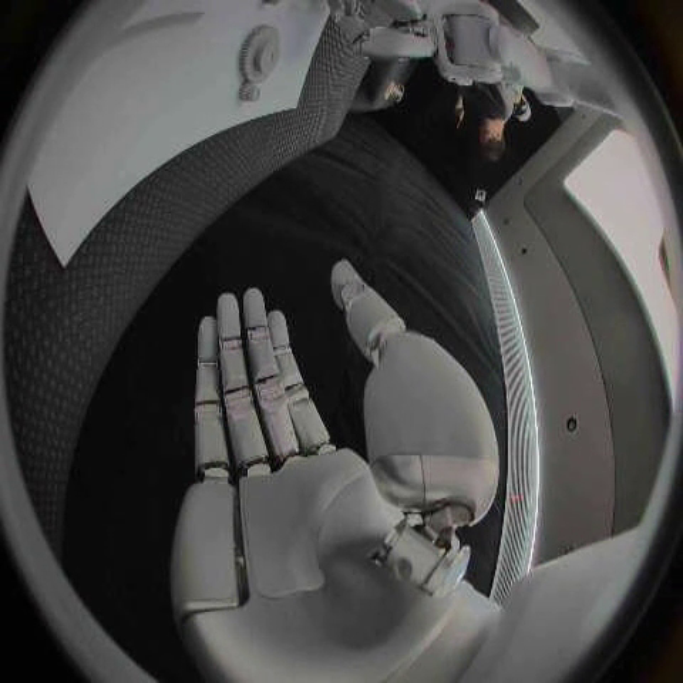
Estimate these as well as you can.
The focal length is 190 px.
Prompt: Judging from the image, how far is pixel <170, 259> from pixel <490, 374>?
(1) 140.5 inches
(2) 295.5 inches
(3) 66.8 inches
Response: 3

Prompt: Taking pixel <195, 165> as the closer one, how much farther is pixel <490, 374>?
(1) 67.5 inches
(2) 116.4 inches
(3) 39.1 inches
Response: 3

Prompt: which one is more distant pixel <448, 285> or pixel <170, 259>
(1) pixel <448, 285>
(2) pixel <170, 259>
Response: 1

Prompt: Next, the distance between pixel <466, 330> and pixel <437, 295>.
(1) 6.8 inches
(2) 12.6 inches
Response: 2

Prompt: What's the straight distance from pixel <448, 285> over to pixel <236, 157>?
(1) 98.0 inches
(2) 52.6 inches
Response: 2

Prompt: From the camera's point of view, which is nearer: pixel <466, 330> or pixel <236, 157>?
(1) pixel <466, 330>
(2) pixel <236, 157>
Response: 2

Prompt: What's the camera depth reading for pixel <437, 295>?
(1) 59.9 inches
(2) 40.8 inches
(3) 27.8 inches
(4) 19.0 inches
Response: 2

